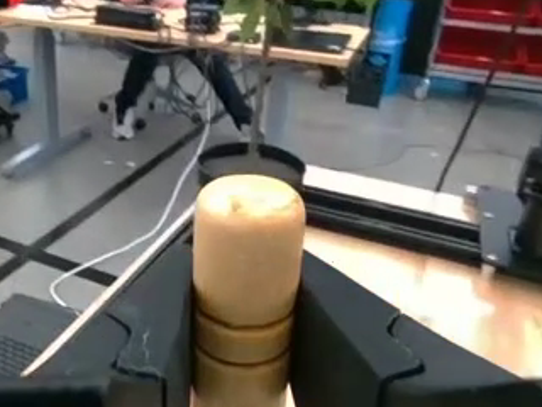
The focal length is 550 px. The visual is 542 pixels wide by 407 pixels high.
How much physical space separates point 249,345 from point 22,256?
6.869 feet

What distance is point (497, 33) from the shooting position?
4311mm

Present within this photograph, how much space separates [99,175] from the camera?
2645 mm

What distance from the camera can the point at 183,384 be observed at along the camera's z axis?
8.3 cm

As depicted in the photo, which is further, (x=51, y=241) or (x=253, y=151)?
(x=51, y=241)

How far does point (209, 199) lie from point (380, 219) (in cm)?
65.2

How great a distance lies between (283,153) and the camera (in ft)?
2.140

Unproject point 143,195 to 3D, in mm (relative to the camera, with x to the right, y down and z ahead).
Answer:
(-597, -35, 2492)

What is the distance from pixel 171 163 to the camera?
9.356ft

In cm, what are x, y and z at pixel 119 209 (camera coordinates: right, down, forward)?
(-67.1, 2.6, 235.5)

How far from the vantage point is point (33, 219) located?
2.196m

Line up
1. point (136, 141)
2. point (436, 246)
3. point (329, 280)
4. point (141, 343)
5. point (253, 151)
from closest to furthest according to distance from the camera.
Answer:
1. point (141, 343)
2. point (329, 280)
3. point (253, 151)
4. point (436, 246)
5. point (136, 141)

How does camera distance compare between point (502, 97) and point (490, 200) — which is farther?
point (502, 97)

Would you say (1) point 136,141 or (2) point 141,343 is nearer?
(2) point 141,343

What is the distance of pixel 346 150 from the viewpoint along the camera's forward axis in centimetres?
331.7

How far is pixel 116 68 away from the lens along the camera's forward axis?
4330mm

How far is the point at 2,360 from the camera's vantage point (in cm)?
63.7

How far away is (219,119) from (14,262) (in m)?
1.819

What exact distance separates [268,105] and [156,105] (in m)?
1.161

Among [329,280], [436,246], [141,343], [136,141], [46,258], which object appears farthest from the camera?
[136,141]

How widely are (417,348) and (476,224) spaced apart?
0.688 metres

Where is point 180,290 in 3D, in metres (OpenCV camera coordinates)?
(-0.014, 0.013, 0.083)

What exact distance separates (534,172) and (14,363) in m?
0.623
